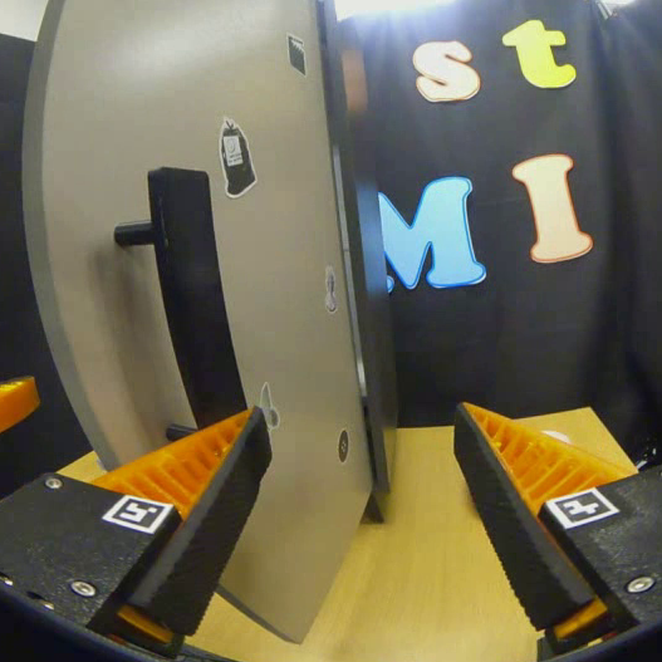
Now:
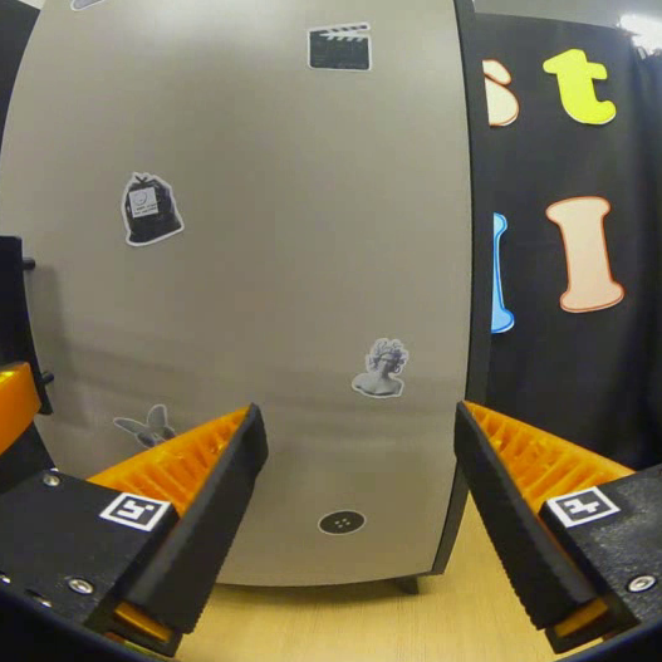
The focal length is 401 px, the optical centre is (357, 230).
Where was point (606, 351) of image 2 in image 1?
[580, 298]
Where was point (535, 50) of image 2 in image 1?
[494, 26]
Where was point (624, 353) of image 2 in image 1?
[600, 300]
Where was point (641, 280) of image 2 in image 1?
[610, 230]
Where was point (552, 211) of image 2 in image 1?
[516, 171]
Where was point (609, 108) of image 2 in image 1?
[569, 71]
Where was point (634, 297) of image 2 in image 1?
[605, 245]
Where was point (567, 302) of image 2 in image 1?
[537, 253]
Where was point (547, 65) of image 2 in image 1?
[505, 39]
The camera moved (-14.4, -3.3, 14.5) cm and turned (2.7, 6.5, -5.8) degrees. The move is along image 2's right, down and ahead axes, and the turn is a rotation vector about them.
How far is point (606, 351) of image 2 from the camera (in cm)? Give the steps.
In image 1: (580, 298)
Lens distortion: too large to triangulate
Estimated depth ≈ 73.6 cm
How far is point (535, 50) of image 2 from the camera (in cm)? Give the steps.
In image 1: (494, 26)
Lens distortion: too large to triangulate
Estimated depth ≈ 96.6 cm
